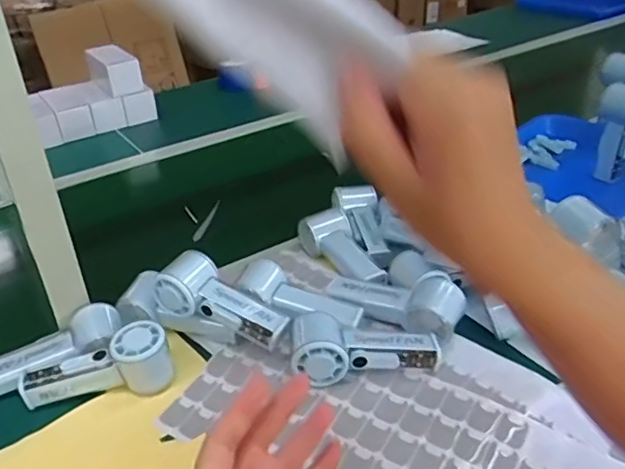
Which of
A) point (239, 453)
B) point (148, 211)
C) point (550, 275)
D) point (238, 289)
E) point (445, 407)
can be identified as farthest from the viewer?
point (148, 211)

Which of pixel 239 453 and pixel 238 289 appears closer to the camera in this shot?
pixel 239 453

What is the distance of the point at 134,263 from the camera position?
1.001 m

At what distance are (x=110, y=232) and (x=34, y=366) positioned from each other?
426mm

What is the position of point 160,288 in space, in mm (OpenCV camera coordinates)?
(-169, 60, 624)

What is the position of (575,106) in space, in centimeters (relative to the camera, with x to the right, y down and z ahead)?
(107.8, -52.6, 244.7)

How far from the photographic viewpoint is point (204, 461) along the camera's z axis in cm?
29.1

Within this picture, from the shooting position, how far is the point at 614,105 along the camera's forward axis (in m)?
0.923

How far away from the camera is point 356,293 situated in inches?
26.87

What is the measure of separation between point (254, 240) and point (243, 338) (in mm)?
390

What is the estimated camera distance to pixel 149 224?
99.7 centimetres

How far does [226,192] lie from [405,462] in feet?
1.929

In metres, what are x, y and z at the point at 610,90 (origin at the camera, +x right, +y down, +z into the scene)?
(0.466, -0.225, 0.936)

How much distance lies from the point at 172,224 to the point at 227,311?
16.92 inches

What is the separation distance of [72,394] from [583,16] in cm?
204.9

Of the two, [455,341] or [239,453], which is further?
[455,341]

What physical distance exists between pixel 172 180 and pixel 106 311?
0.390 metres

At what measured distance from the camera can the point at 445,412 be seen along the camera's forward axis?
567mm

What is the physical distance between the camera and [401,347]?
0.599m

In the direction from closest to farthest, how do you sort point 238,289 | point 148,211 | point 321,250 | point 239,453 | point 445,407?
point 239,453 < point 445,407 < point 238,289 < point 321,250 < point 148,211

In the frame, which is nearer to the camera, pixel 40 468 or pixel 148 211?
pixel 40 468

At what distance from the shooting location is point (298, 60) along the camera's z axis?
250 mm

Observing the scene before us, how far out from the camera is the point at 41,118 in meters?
1.163
